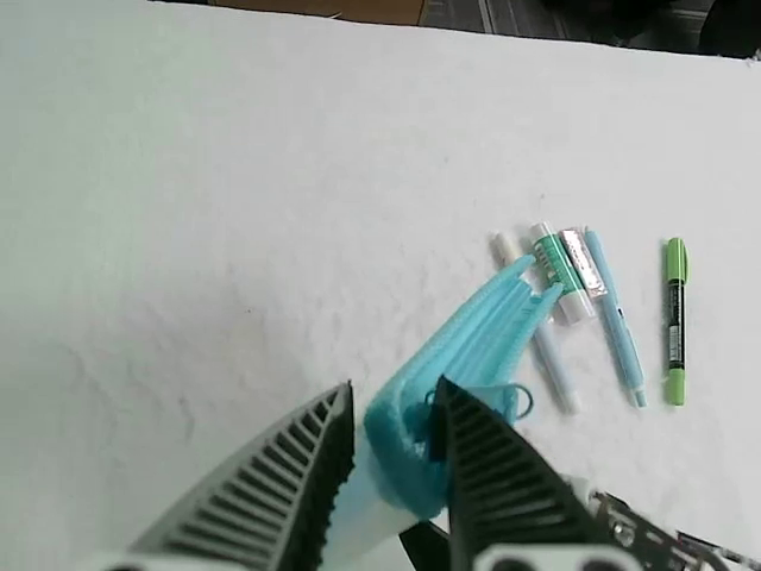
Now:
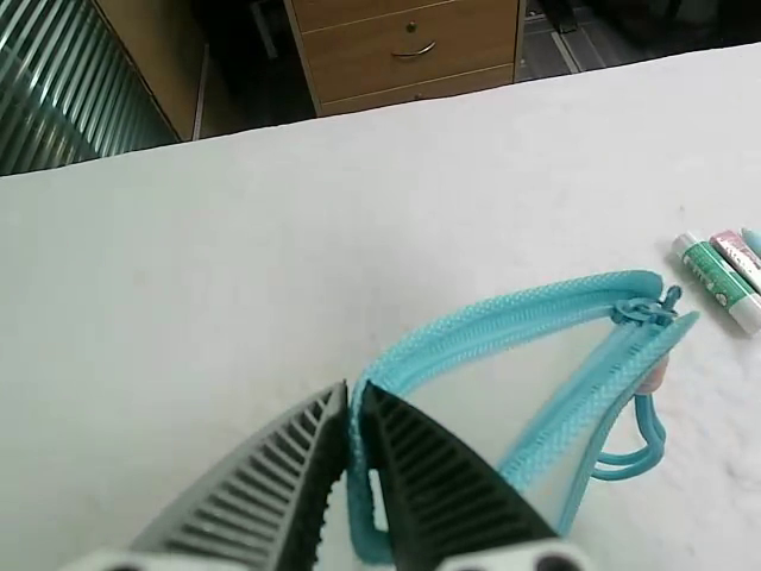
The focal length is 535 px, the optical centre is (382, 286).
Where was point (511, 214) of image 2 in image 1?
[399, 175]
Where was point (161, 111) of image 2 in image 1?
out of view
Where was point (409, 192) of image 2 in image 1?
[306, 131]
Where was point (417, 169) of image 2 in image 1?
[318, 109]
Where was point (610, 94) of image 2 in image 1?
[509, 78]
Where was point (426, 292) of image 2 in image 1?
[306, 236]
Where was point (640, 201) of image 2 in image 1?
[511, 187]
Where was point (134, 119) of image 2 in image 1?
out of view
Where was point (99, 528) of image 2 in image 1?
out of view
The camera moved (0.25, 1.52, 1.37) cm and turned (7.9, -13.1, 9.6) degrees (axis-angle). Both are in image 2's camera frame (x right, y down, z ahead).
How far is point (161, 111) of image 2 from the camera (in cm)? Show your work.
Match in image 1: out of view, so can't triangulate
Depth by eye: about 114.9 cm
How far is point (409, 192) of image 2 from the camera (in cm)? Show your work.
Match in image 1: (306, 131)
Lens distortion: small
With the camera's turn undone = (306, 131) rotated by (-7.9, 13.1, -9.6) degrees = (411, 214)
Parallax in y = 214 - 192 = 22 px
Pixels from centre = 214 - 286 = -72 px
Depth = (focal length * move down - pixels from centre * move ahead) / parallax = (535 * 1.52 - (-72) * 1.37) / 22 = (813.2 - (-98.64)) / 22 = 911.84 / 22 = 41.4 cm
